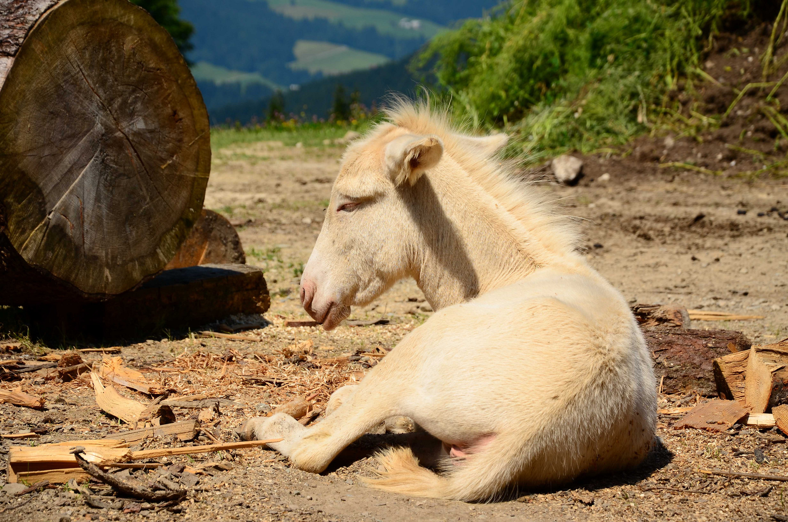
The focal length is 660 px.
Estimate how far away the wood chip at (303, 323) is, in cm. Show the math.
Endpoints: (284, 323), (318, 323)
True span ≈ 27.9 cm
Span in pixels = 318 − 284 = 34 px
Distance from the camera = focal length × true span ÷ span in pixels = 660 × 27.9 ÷ 34 = 541.6 cm
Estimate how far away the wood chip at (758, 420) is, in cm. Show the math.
Endpoints: (743, 420), (775, 420)
True span ≈ 17.0 cm
Span in pixels = 775 − 743 = 32 px
Distance from the camera = focal length × true span ÷ span in pixels = 660 × 17.0 ÷ 32 = 350.6 cm
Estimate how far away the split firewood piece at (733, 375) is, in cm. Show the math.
Endpoints: (732, 353), (732, 399)
True span ≈ 26.0 cm
Span in pixels = 399 − 353 = 46 px
Distance from the camera = focal length × true span ÷ span in pixels = 660 × 26.0 ÷ 46 = 373.0 cm
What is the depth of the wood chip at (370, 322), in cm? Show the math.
Endpoints: (345, 323), (389, 321)
True span ≈ 37.5 cm
Span in pixels = √((389 − 345)² + (323 − 321)²) = 44 px
Distance from the camera = focal length × true span ÷ span in pixels = 660 × 37.5 ÷ 44 = 562.5 cm
